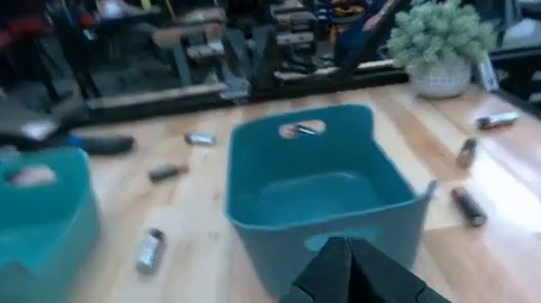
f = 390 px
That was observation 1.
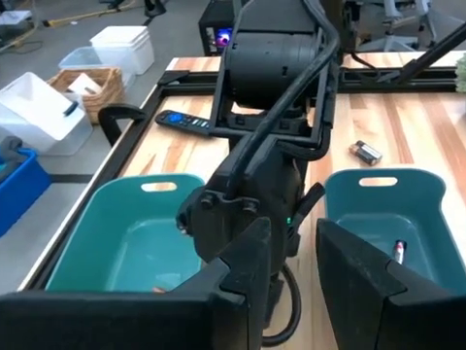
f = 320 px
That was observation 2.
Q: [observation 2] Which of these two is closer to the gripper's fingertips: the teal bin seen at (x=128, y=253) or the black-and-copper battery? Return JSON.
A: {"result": "teal bin"}
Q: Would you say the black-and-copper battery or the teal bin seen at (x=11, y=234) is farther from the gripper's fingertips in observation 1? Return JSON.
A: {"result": "teal bin"}
